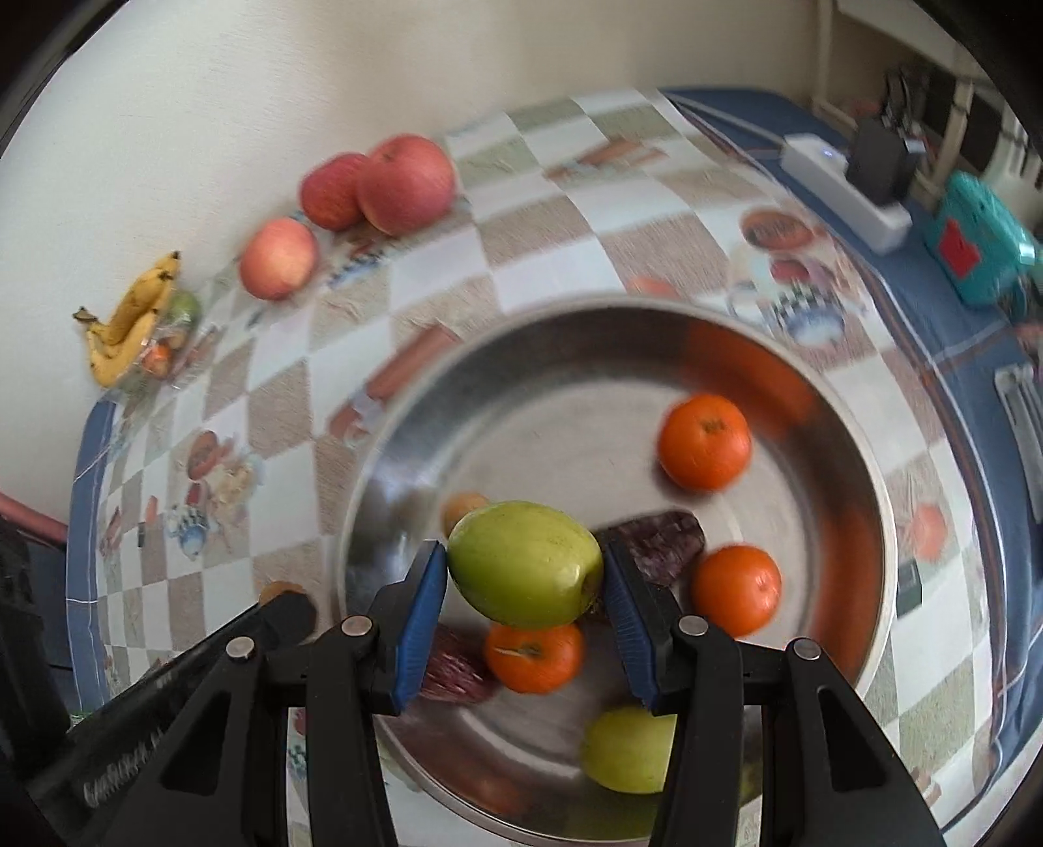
After turning the image a quarter turn counterclockwise, would the green fruit at pixel [523, 563] sit above or below the power strip?
Below.
To put a marker next to the power strip on the side nearest the green fruit at pixel [523, 563], should it go on the left or right of the power strip in the photo?
Left.
Judging sizes from this photo as if everything were the same distance away, would you overestimate or underestimate the size of the power strip relative to the green fruit at pixel [523, 563]?
Underestimate.
If the robot collected items in top-down order as shown in the photo, which of the green fruit at pixel [523, 563] or the power strip would be collected later?
The green fruit.
